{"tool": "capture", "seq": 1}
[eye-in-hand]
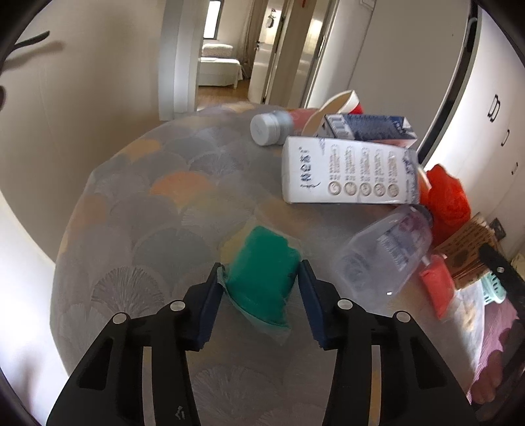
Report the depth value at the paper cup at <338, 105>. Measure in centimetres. 19.0 cm
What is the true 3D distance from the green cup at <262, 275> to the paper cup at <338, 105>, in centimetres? 19.6 cm
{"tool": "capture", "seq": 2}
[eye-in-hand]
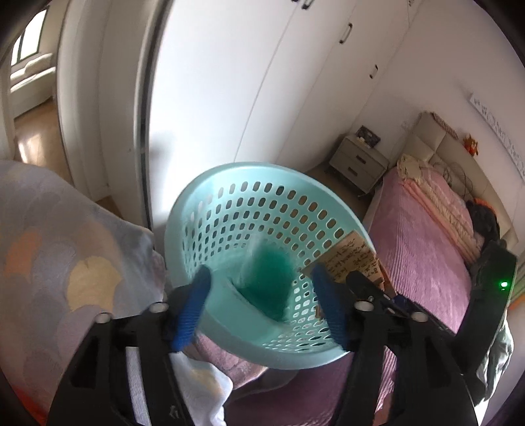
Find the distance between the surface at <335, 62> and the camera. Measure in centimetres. 68.0 cm
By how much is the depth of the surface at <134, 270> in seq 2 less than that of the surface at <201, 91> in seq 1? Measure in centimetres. 256.3 cm
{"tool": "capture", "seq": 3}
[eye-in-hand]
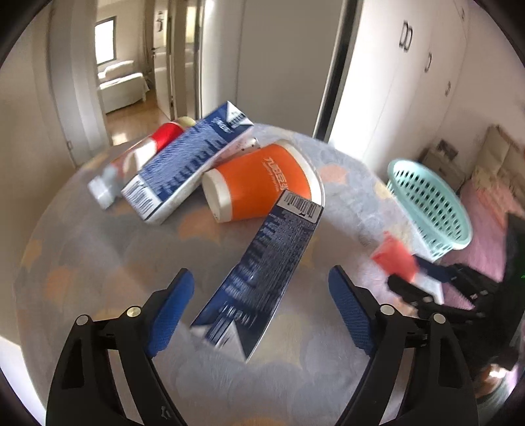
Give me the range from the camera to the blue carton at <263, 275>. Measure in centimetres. 12.5 cm
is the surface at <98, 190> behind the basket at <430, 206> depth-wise no
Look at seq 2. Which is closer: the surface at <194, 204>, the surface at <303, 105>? the surface at <194, 204>
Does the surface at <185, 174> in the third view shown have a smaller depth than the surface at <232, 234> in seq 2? yes
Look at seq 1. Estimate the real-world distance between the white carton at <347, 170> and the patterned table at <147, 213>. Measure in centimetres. 17.4 cm
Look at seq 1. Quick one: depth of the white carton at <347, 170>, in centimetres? 15.7 cm
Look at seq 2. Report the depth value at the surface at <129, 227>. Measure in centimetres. 17.2 cm
